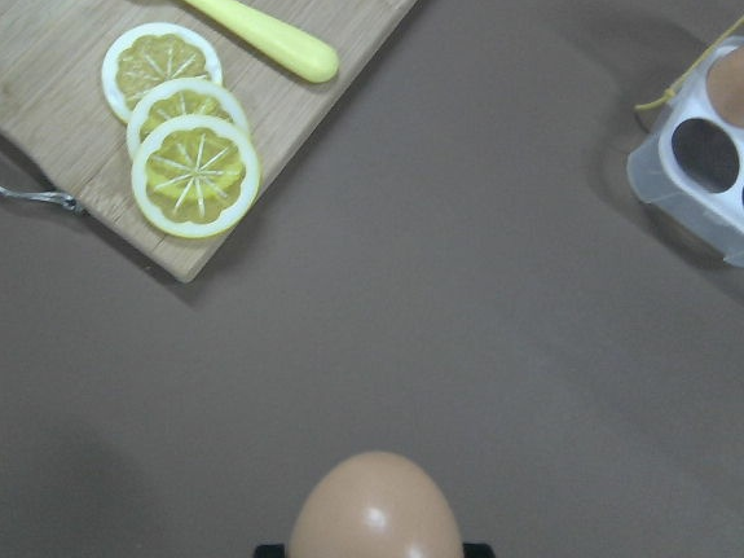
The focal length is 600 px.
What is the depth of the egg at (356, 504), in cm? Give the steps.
Real span ≈ 3.4 cm
Edge pixels: (304, 504), (448, 504)
Span in pixels = 448 - 304 = 144 px
Depth = focal length * real span / span in pixels = 600 * 3.4 / 144 = 14.2 cm
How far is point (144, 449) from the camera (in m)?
0.279
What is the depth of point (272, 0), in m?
0.319
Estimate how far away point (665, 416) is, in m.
0.312
